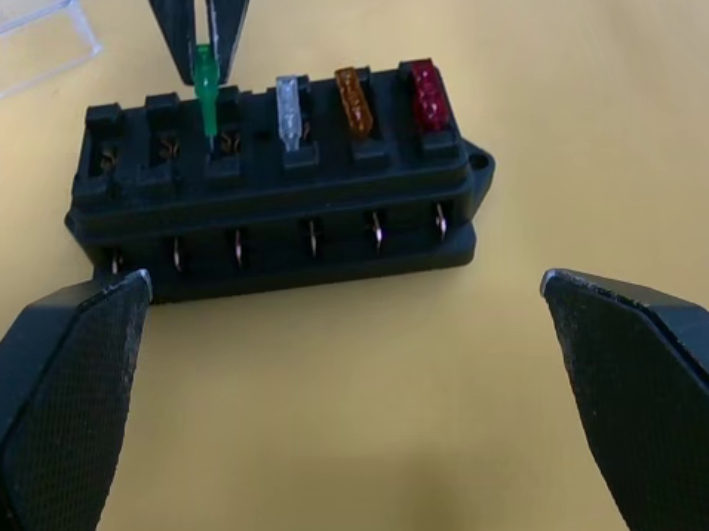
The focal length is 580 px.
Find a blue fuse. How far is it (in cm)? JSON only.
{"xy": [288, 101], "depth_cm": 13.9}
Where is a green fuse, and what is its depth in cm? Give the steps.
Location: (206, 68)
Endpoints: (202, 44), (212, 145)
Span in the image = sqrt((212 - 202)^2 + (145 - 44)^2) = 101 px
True span ≈ 2.5 cm
Distance = focal length * true span / span in the image = 580 * 2.5 / 101 = 14.4 cm
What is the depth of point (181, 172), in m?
0.139
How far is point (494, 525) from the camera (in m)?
0.102
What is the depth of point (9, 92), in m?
0.201
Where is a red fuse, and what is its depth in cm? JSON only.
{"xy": [347, 80], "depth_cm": 14.3}
